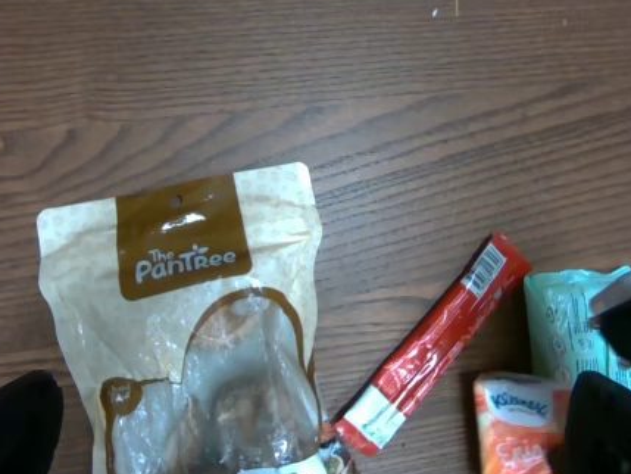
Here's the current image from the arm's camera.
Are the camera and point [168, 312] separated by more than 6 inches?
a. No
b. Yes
b.
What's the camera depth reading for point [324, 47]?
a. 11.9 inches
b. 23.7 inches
a.
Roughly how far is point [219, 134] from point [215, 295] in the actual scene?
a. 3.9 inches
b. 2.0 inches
a.
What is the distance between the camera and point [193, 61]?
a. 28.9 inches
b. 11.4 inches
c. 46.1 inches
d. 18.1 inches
b.
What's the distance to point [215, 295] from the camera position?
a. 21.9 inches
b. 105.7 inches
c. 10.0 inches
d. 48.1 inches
c.
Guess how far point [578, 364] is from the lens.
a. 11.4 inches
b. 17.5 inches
a.
